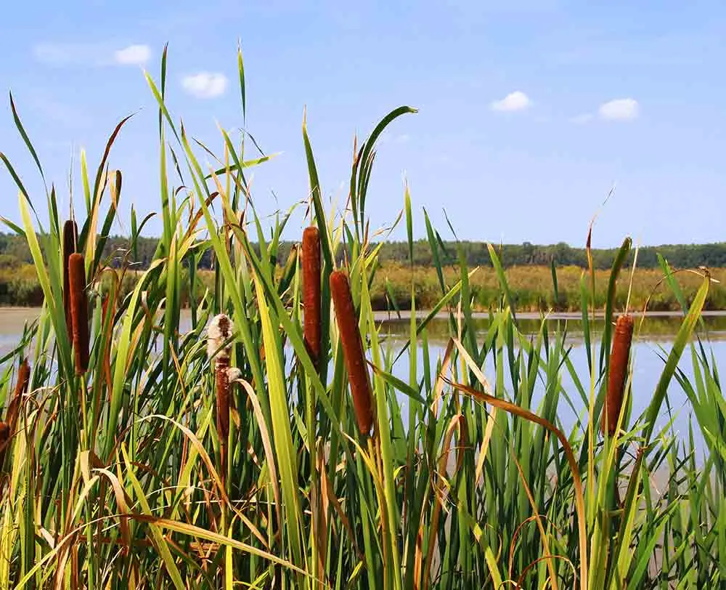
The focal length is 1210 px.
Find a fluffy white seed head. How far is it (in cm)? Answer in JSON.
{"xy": [218, 336], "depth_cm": 138.1}
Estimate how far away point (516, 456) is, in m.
1.472
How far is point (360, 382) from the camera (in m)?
1.122
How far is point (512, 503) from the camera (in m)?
1.501
